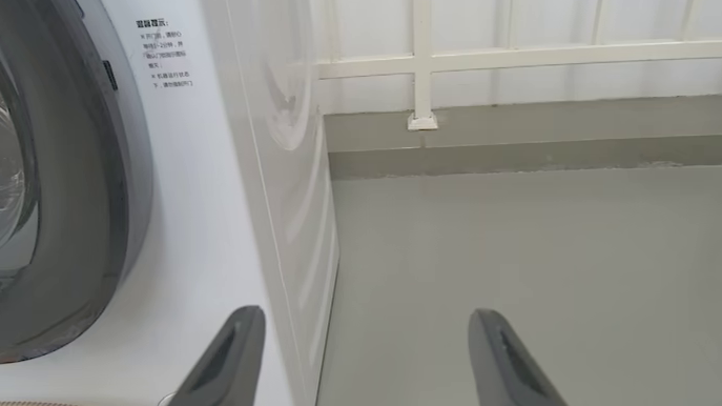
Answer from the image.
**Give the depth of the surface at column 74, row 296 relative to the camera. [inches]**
I'd estimate 16.5 in.

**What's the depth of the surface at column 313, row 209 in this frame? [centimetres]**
68.5 cm, roughly.

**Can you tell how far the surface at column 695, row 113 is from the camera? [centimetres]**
The camera is 117.9 cm from the surface at column 695, row 113.

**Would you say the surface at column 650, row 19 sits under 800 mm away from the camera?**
No

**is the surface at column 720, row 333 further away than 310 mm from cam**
Yes

